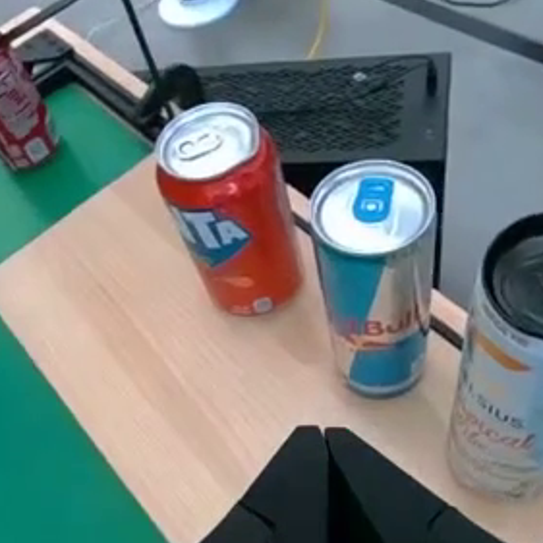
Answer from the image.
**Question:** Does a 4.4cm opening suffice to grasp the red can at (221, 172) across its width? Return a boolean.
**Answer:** False

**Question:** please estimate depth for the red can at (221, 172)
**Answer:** I'd say 30.9cm.

